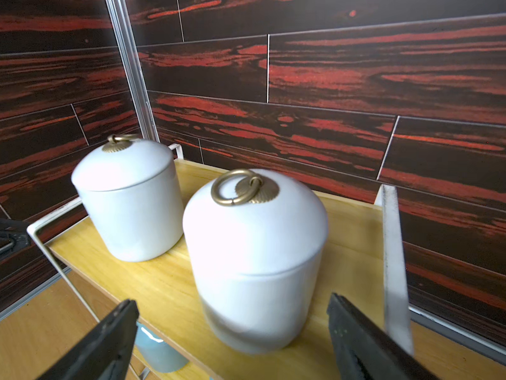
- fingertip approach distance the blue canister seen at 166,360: 7.7 cm
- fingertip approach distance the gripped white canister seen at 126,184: 6.9 cm
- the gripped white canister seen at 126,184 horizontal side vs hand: left
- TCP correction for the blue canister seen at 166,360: left by 7.5 cm, down by 19.6 cm
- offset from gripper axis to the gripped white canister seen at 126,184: left by 7.1 cm, up by 2.5 cm
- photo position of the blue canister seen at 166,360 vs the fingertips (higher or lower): lower
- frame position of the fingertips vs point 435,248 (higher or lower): lower
